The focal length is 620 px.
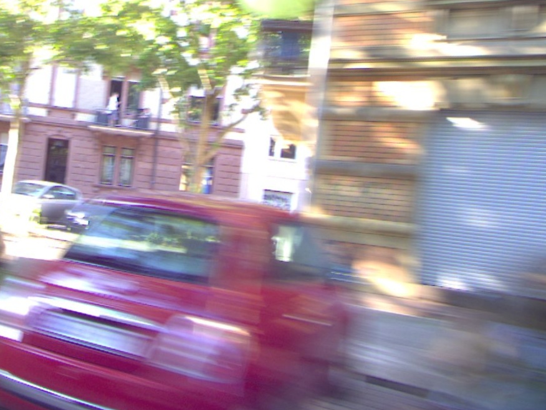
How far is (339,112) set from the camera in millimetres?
9971

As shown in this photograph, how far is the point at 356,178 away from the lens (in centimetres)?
992

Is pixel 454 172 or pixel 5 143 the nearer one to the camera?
pixel 454 172

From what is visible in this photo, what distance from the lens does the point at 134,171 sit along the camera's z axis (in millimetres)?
31698

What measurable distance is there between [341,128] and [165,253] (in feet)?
21.3

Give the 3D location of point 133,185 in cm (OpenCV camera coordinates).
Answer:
(-732, -100, 3168)

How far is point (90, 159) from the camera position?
31037mm

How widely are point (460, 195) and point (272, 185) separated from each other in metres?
24.1

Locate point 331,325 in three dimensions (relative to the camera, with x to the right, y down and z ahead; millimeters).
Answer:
(367, 766, 4211)

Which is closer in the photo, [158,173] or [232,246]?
[232,246]

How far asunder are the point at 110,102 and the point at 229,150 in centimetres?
681

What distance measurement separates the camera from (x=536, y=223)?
30.4 ft

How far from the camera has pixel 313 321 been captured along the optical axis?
376 cm

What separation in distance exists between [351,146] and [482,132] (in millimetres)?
1809

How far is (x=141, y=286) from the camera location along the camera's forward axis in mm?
3031

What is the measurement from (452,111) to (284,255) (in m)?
6.71

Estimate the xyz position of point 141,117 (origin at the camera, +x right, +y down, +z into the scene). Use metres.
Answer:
(-6.72, -4.34, 30.89)

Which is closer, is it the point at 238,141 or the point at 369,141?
the point at 369,141

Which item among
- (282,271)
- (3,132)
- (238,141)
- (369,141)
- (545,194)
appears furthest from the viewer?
(238,141)

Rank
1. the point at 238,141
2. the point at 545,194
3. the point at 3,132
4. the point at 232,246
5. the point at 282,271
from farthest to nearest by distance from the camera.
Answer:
the point at 238,141 > the point at 3,132 > the point at 545,194 > the point at 282,271 > the point at 232,246

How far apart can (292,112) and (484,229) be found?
13.1 feet

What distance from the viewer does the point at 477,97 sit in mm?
9356

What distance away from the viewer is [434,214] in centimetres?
974
